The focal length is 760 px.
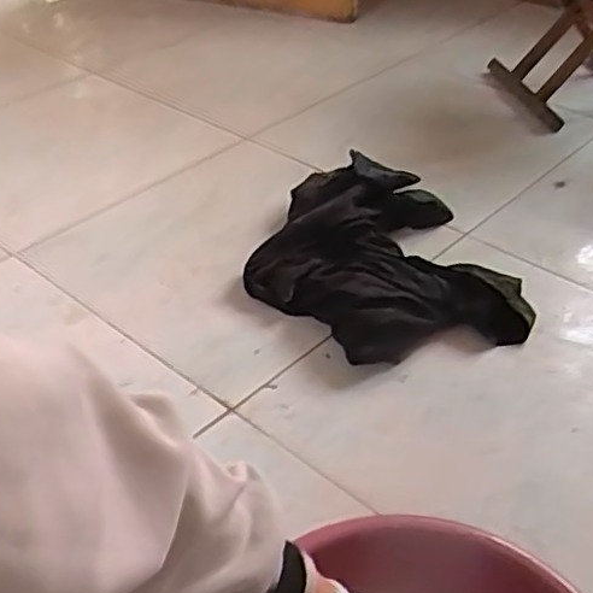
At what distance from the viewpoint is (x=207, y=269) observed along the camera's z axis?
1230mm

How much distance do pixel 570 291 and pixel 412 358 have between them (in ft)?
0.962

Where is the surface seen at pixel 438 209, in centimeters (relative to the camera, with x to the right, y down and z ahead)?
(23.8, -14.6, 127.9)

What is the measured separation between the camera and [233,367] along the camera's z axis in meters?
1.052

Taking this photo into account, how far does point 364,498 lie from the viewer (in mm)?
844

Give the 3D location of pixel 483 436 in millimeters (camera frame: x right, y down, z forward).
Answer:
(227, 170, 910)

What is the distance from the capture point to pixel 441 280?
1.092m

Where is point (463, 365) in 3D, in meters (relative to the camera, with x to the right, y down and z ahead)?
(0.225, 0.093, 1.017)

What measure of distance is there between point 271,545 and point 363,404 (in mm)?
564

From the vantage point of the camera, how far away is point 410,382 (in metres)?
1.003

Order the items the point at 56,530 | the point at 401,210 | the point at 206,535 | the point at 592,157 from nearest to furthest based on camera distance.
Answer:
the point at 56,530, the point at 206,535, the point at 401,210, the point at 592,157

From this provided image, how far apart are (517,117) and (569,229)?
16.32 inches

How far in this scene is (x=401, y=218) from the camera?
1280 millimetres

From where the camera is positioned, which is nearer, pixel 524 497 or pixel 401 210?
pixel 524 497

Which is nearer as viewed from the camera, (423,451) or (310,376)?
(423,451)

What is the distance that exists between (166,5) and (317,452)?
1882mm

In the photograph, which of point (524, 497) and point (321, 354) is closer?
point (524, 497)

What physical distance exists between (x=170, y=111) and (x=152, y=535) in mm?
1551

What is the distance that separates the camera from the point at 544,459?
870 mm

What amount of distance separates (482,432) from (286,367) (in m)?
0.274

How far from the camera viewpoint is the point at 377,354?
990mm

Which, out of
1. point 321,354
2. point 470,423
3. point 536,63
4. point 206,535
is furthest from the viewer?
point 536,63

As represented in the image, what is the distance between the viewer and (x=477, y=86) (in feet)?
5.620
